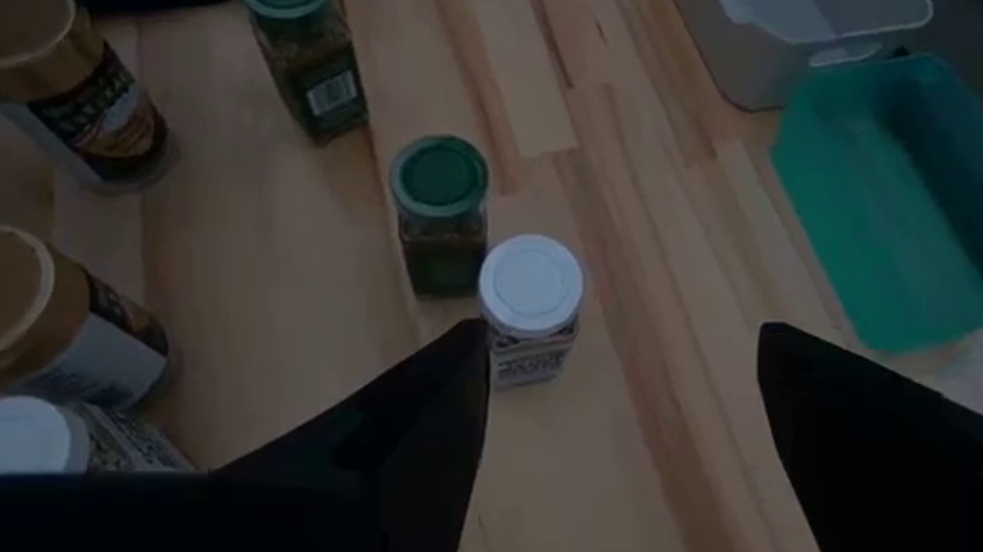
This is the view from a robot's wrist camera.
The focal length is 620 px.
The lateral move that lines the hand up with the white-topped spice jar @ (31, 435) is 8 inches left.
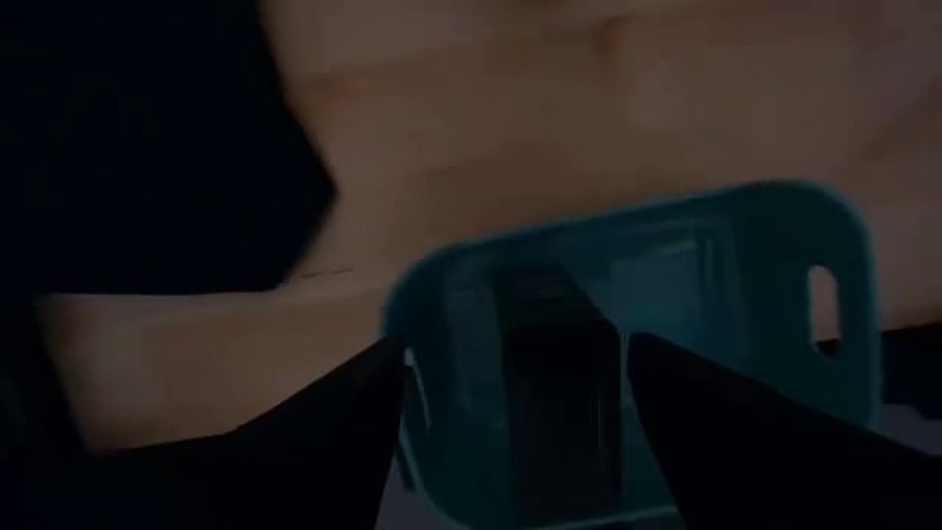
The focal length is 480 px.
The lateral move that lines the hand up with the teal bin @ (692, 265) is 3 inches right.
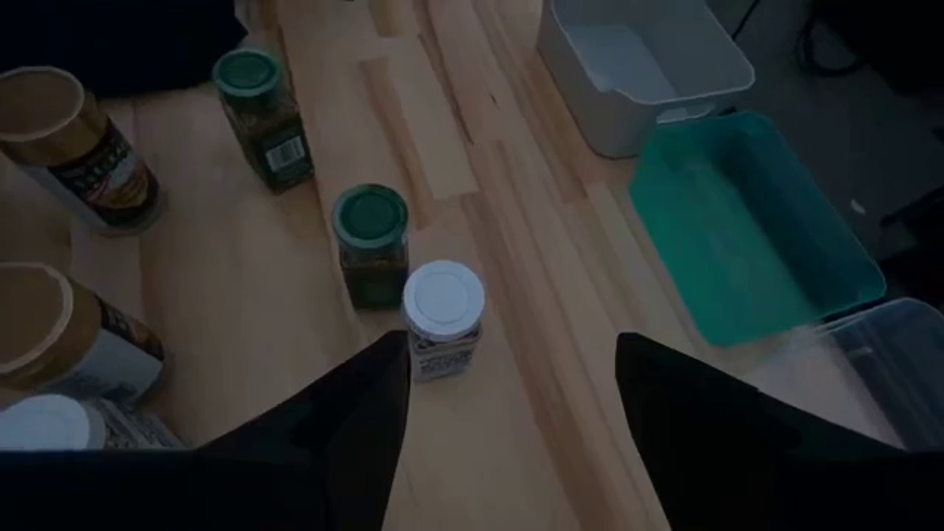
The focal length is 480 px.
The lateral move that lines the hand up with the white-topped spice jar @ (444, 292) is 1 inch left.
